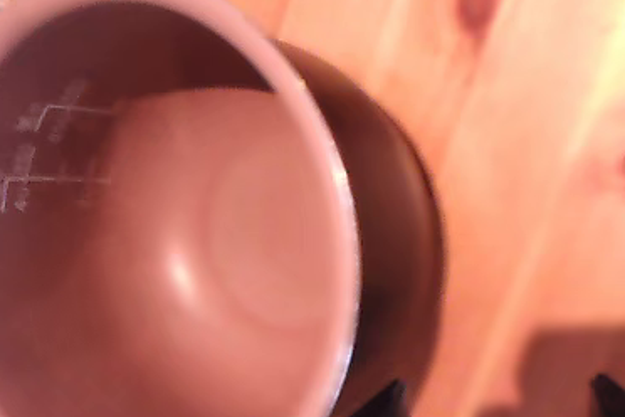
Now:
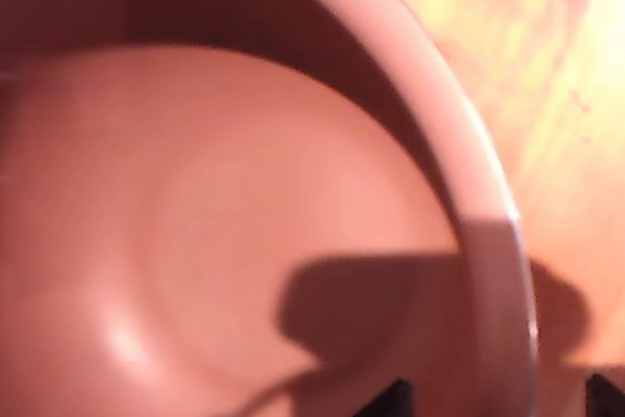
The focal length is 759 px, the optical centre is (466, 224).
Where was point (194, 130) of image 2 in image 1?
[232, 145]
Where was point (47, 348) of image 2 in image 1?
[140, 298]
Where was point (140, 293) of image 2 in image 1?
[201, 262]
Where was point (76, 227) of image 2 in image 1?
[158, 216]
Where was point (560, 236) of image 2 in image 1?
[476, 208]
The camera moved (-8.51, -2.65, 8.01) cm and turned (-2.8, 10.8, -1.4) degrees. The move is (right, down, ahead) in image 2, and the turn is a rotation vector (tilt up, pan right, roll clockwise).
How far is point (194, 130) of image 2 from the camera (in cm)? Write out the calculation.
Same point in image 1: (232, 145)
Lens distortion: small
Without the rotation = (232, 145) rotated by (2.8, -10.8, 1.4) degrees = (64, 91)
Shift in x = 64 - 194 = -130 px
Pixels from centre = 64 - 466 = -402 px
Depth = (focal length * move right - pixels from centre * move ahead) / shift = (759 * (-8.51) - (-402) * 8.01) / (-130) = (-6459.09 - (-3220.02)) / (-130) = -3239.07 / (-130) = 24.9 cm
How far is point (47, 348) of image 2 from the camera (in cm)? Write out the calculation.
Same point in image 1: (140, 298)
Lens distortion: small
Without the rotation = (140, 298) rotated by (2.8, -10.8, 1.4) degrees = (-47, 256)
Shift in x = -47 - 47 = -94 px
Pixels from centre = -47 - 466 = -513 px
Depth = (focal length * move right - pixels from centre * move ahead) / shift = (759 * (-8.51) - (-513) * 8.01) / (-94) = (-6459.09 - (-4109.13)) / (-94) = -2349.96 / (-94) = 25.0 cm
